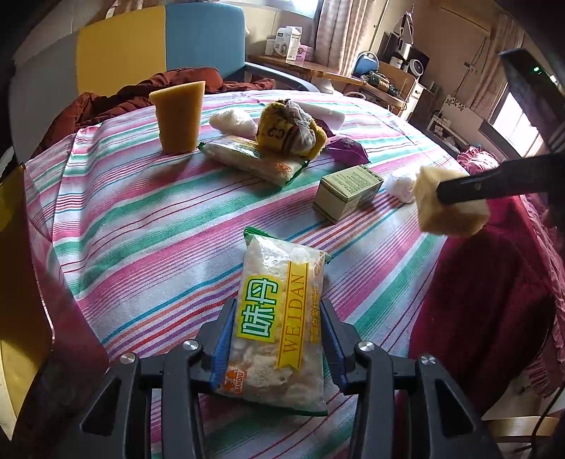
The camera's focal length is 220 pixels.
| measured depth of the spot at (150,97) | 5.9 in |
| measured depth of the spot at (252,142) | 8.5 in |
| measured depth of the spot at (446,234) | 5.5 in |
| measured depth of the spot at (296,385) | 3.3 in |
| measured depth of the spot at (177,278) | 5.1 in |
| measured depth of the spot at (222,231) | 6.2 in |
